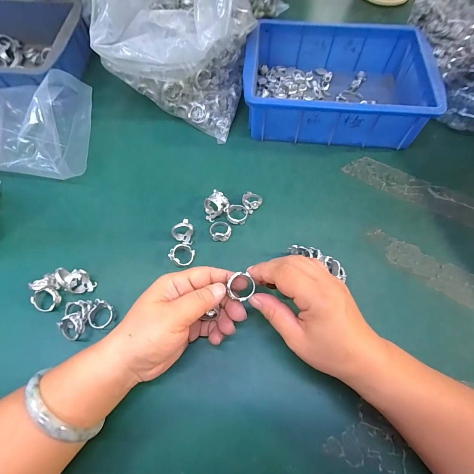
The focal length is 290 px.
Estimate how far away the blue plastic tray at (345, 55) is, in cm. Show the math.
Edge pixels: (243, 80), (445, 88)
Physical size ≈ 28.8 cm
Apparent size = √((445 - 243)² + (88 - 80)²) = 202 px
Distance from the camera = focal length · physical size / apparent size = 290 · 28.8 / 202 = 41.3 cm
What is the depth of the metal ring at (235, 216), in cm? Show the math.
Edge pixels: (226, 214), (248, 214)
Physical size ≈ 2.7 cm
Apparent size = 248 - 226 = 22 px
Distance from the camera = focal length · physical size / apparent size = 290 · 2.7 / 22 = 35.6 cm
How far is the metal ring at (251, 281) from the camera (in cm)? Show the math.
Edge pixels: (240, 271), (240, 302)
Physical size ≈ 2.8 cm
Apparent size = 302 - 271 = 31 px
Distance from the camera = focal length · physical size / apparent size = 290 · 2.8 / 31 = 26.2 cm
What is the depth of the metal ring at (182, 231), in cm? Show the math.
Edge pixels: (185, 218), (185, 244)
Physical size ≈ 2.9 cm
Apparent size = 244 - 218 = 26 px
Distance from the camera = focal length · physical size / apparent size = 290 · 2.9 / 26 = 32.3 cm
